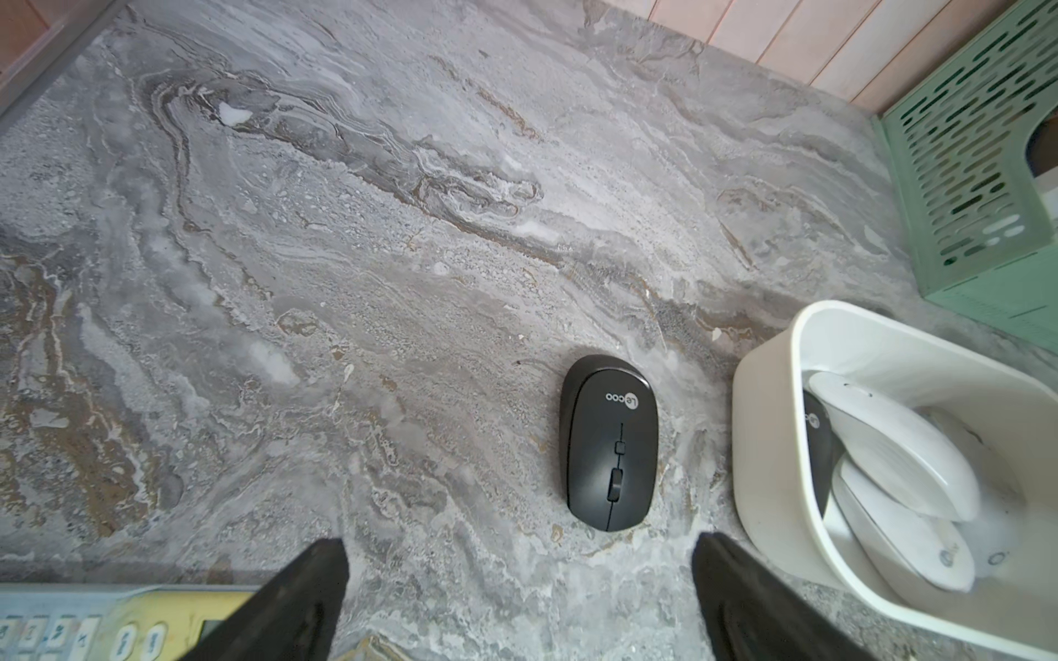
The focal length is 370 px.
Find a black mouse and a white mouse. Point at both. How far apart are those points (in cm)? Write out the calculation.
Black mouse: at (608, 409), depth: about 21.2 cm
White mouse: at (909, 458), depth: about 22.0 cm
Difference across the image: about 18.4 cm
Depth difference = 22.0 - 21.2 = 0.8 cm
Straight-line distance = sqrt(difference across the image^2 + depth difference^2) = sqrt(18.4^2 + 0.8^2) = 18.4 cm
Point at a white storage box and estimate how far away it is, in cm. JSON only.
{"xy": [839, 338], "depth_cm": 25.2}
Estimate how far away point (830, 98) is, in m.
0.455
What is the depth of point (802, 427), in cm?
19.3
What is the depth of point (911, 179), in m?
0.399
